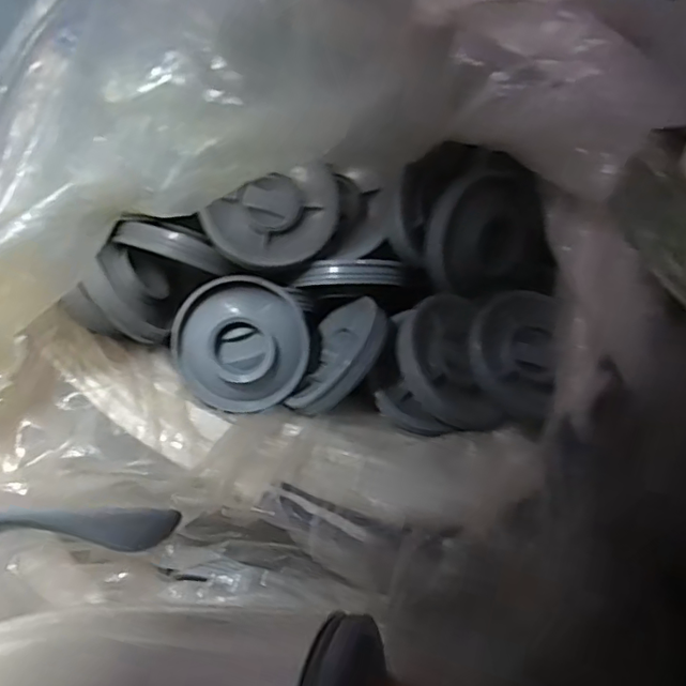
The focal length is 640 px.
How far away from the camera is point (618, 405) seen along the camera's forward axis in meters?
0.497

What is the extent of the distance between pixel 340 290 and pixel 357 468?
0.191m

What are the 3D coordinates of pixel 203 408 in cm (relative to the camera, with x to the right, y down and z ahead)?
(-14.5, 6.9, 65.2)

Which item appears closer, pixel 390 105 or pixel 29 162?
pixel 29 162

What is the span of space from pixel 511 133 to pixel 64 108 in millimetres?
375

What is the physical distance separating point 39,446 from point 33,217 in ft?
0.726

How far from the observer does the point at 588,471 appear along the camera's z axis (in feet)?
1.628

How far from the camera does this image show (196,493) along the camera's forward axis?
0.575 meters

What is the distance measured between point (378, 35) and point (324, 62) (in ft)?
0.160

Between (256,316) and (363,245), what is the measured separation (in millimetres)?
135

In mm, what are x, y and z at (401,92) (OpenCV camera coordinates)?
(50, -216, 568)

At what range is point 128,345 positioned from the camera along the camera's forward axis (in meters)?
0.681

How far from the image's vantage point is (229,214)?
63.8 centimetres

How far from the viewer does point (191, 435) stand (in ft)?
1.988

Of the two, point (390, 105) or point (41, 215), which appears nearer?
point (41, 215)

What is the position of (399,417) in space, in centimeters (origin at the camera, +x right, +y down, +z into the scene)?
(5.9, 7.9, 66.6)

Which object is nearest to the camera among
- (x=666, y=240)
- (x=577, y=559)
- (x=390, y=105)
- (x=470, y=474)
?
(x=666, y=240)

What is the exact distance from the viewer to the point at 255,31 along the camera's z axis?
0.515 m

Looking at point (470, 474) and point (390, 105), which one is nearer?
point (390, 105)

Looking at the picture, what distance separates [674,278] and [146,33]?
423 millimetres

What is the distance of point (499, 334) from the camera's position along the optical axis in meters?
0.655

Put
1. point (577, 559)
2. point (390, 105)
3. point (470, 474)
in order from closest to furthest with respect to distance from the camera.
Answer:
point (577, 559) < point (390, 105) < point (470, 474)

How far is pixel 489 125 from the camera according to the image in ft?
1.915
